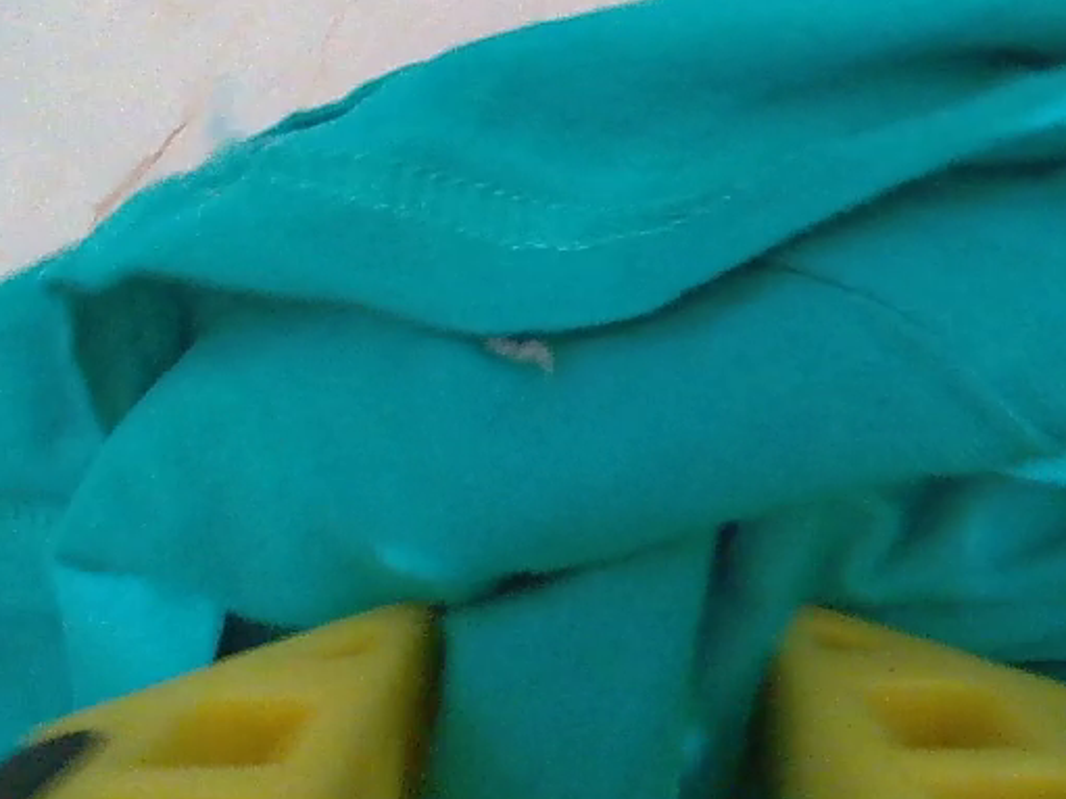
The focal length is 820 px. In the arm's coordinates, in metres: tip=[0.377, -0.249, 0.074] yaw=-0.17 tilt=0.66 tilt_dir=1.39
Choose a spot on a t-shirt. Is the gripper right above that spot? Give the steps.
T-shirt: pixel (643, 255)
Going straight down, the gripper lands at: (594, 642)
Offset right in the image ≈ 0.005 m
Offset up in the image ≈ 0.038 m
Image right, in the arm's axes = (cos(yaw), sin(yaw)) = (cos(-0.17), sin(-0.17)) = (0.986, -0.169)
Image up, in the arm's axes = (-sin(yaw), cos(yaw)) = (0.169, 0.986)
Move = offset right × image right + offset up × image up = 0.005 × (0.986, -0.169) + 0.038 × (0.169, 0.986) = (0.011, 0.037) m
Target = tip + move = (0.377, -0.249) + (0.011, 0.037) = (0.388, -0.212) m
Distance to move = √(0.011² + 0.037²) = 0.039 m
Lined up (within 0.02 m)? 0.039 ≥ 0.02, so no
